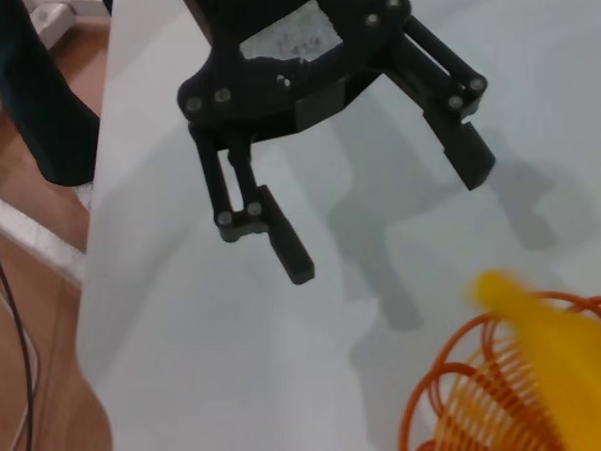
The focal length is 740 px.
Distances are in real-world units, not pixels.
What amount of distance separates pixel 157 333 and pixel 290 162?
0.376 feet

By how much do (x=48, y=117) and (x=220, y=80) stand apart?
1064 mm

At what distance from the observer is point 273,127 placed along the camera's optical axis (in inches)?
10.23

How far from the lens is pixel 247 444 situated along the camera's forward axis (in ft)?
1.038

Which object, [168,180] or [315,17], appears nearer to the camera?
[315,17]

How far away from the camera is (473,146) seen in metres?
0.261

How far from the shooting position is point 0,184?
159.6cm

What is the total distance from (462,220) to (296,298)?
0.086 metres

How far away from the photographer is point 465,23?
430 millimetres

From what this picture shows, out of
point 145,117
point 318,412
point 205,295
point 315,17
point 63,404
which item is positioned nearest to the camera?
point 315,17

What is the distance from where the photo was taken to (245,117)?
0.249 meters

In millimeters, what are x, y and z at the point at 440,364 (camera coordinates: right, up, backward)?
(50, -50, -267)

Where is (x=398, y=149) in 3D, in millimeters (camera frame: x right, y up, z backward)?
(52, 40, -388)

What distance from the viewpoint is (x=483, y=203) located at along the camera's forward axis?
350 millimetres

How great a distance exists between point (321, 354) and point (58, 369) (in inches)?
40.22

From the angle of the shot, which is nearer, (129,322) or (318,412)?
(318,412)

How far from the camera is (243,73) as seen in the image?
25.1 cm

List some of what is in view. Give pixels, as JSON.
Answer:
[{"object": "banana", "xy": [596, 386]}]
